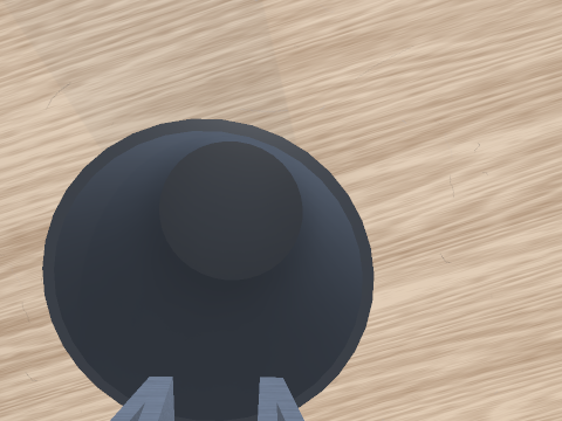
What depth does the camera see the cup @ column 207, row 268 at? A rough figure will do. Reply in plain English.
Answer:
The cup @ column 207, row 268 sits about 24 cm away.
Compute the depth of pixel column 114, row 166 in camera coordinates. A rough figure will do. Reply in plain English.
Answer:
It's 16 cm away.
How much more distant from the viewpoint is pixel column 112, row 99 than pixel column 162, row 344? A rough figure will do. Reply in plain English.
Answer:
Estimated 3 cm.
